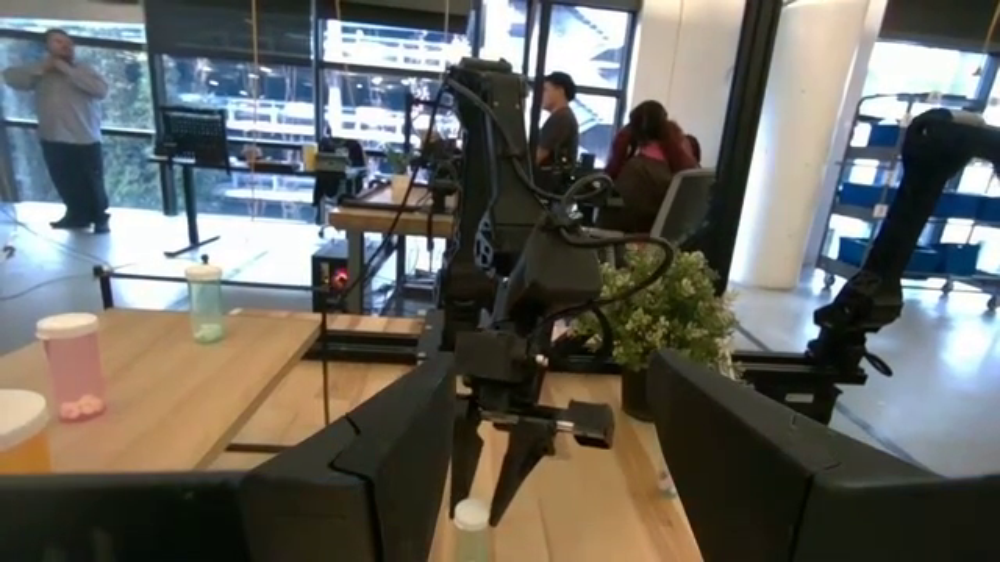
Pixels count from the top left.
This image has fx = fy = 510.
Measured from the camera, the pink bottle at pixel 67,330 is 11.4 inches away.
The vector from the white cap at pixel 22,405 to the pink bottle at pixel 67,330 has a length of 4.3 inches.
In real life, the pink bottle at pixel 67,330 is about 2.6 inches long.
